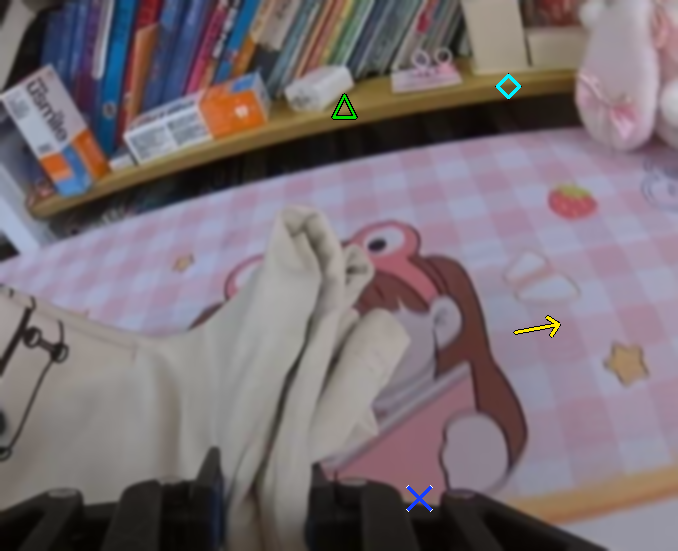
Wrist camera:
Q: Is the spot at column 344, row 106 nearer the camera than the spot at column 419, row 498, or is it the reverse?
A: the spot at column 419, row 498
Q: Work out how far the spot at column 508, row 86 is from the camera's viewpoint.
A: about 39.8 cm
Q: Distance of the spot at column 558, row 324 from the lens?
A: about 25.1 cm
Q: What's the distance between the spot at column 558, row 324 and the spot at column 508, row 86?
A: about 24.4 cm
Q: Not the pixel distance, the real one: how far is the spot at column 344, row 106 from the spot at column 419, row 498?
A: about 34.7 cm
